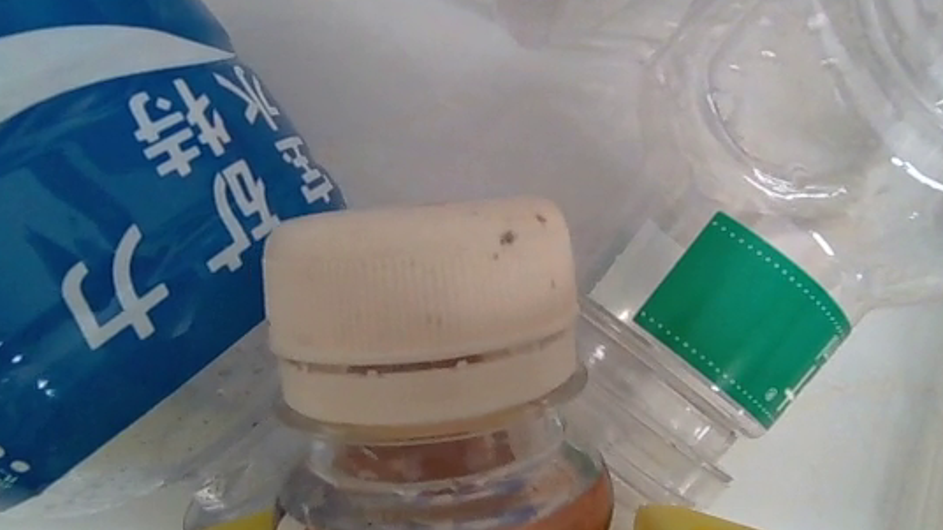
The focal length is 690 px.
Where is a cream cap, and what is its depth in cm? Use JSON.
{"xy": [424, 301], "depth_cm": 5.9}
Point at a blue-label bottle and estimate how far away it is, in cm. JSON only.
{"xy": [58, 249], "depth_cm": 6.7}
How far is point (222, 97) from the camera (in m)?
0.081
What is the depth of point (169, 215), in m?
0.073
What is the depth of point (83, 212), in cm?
6.8
